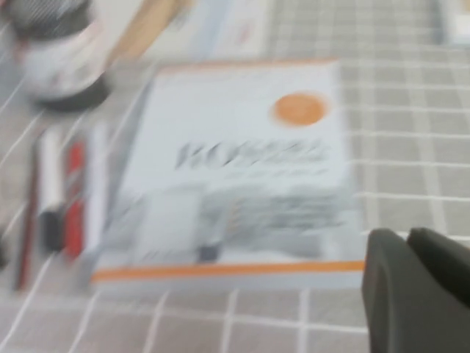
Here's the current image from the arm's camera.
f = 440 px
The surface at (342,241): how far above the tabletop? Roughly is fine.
Around 2 centimeters
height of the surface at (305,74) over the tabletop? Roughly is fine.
Around 2 centimeters
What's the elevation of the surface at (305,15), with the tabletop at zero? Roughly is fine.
Around 0 centimeters
